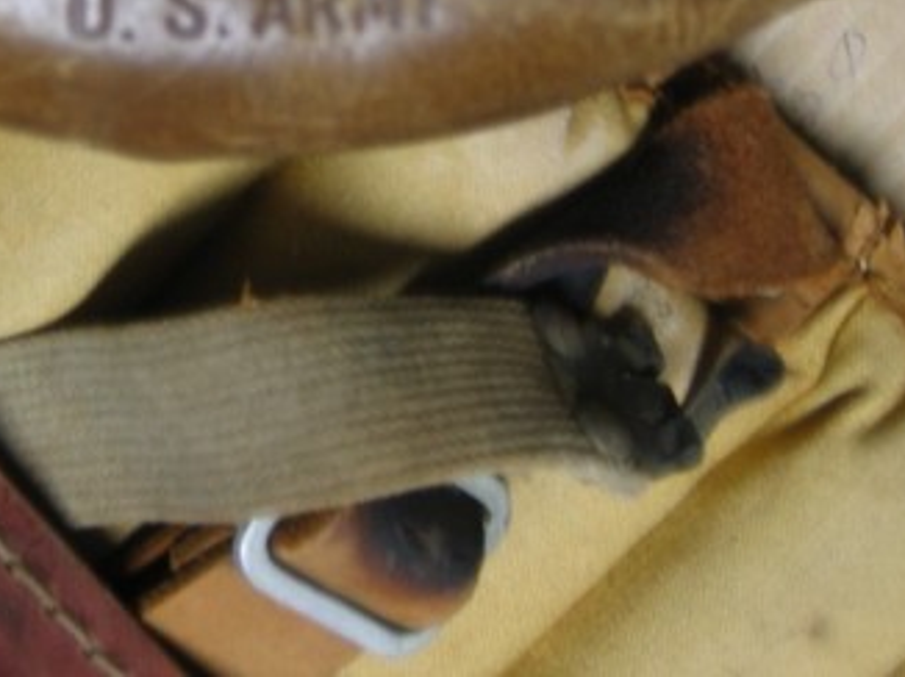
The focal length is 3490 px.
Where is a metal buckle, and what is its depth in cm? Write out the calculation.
Position in the image: (340, 606)
Opposite edges: (262, 595), (503, 536)
Size in pixels = √((503 − 262)² + (595 − 536)²) = 248 px
True size ≈ 3.6 cm
Distance from the camera = focal length × true size / size in pixels = 3490 × 3.6 / 248 = 50.7 cm
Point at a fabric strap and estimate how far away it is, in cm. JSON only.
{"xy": [298, 409], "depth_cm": 49.2}
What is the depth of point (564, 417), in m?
0.510
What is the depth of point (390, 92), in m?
0.395
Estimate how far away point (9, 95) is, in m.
0.395
